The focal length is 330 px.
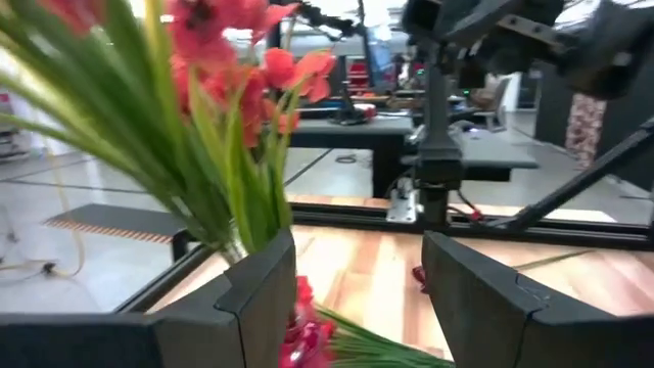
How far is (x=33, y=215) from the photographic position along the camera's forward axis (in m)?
2.93

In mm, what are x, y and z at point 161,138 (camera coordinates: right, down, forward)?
(-66, -19, 130)

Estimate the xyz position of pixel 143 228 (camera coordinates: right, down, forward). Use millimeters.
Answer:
(-1493, 332, 2637)

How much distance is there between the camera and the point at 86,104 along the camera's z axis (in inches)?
4.54

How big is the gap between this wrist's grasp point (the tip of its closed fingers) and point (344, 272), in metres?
0.40

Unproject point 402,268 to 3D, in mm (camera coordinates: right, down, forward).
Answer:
(109, 123, 500)

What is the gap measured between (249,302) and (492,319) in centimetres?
4.9

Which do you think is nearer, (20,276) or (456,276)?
(456,276)

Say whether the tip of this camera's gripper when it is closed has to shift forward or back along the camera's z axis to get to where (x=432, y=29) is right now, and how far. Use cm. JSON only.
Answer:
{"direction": "forward", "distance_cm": 14.6}

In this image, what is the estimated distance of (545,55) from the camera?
10.36 inches

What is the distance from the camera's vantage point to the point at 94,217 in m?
2.87

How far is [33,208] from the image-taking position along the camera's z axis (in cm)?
308.8

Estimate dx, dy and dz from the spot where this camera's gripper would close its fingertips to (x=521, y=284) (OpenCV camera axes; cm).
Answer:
(3.0, 0.1, -4.1)

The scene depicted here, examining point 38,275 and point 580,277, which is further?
point 38,275

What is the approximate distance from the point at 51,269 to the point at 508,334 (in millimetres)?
2754

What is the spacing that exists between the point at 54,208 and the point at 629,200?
17.137ft

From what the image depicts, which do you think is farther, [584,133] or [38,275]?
[584,133]

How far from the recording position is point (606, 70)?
0.25 metres

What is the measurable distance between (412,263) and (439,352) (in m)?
0.18

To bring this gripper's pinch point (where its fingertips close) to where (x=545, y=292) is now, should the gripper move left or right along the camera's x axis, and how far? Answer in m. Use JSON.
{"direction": "right", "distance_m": 0.033}

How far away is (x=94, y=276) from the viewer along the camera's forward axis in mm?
2003

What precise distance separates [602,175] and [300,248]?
49.6cm

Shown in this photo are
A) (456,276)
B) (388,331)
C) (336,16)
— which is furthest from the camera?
(336,16)

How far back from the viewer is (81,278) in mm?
1993

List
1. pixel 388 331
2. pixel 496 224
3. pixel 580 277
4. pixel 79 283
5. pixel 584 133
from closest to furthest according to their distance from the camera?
1. pixel 388 331
2. pixel 580 277
3. pixel 496 224
4. pixel 79 283
5. pixel 584 133

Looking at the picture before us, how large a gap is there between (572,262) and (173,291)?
593mm

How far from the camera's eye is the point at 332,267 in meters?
0.51
